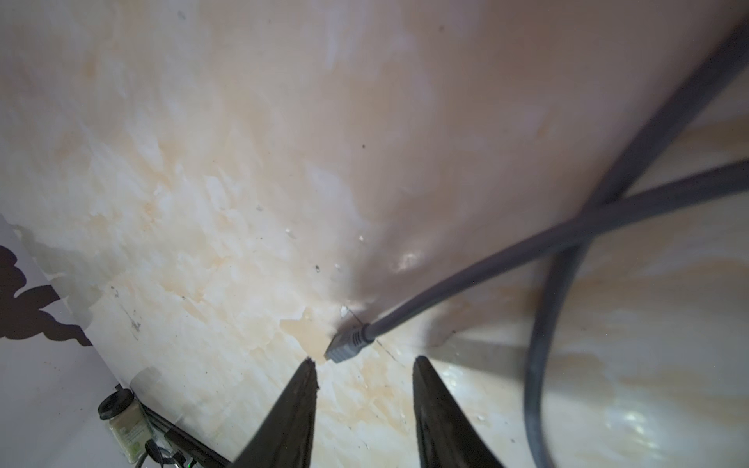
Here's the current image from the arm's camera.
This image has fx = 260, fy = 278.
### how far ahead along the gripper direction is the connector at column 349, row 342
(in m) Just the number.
0.015

